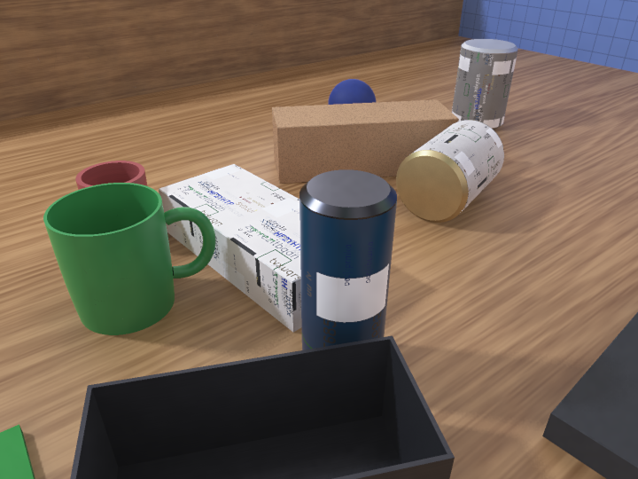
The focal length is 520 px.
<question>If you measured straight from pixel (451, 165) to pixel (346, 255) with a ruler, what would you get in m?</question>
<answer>0.237 metres.</answer>
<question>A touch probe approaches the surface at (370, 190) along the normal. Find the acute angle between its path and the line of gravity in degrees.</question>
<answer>0°.</answer>
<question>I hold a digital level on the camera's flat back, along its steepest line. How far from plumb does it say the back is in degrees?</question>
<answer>32°.</answer>
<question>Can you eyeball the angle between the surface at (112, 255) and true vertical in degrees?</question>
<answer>1°.</answer>
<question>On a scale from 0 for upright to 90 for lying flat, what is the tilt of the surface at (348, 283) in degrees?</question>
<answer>0°.</answer>
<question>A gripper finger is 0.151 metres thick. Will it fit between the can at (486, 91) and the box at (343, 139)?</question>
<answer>Nope.</answer>
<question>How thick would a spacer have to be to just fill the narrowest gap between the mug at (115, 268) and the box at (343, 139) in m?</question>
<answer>0.188 metres.</answer>
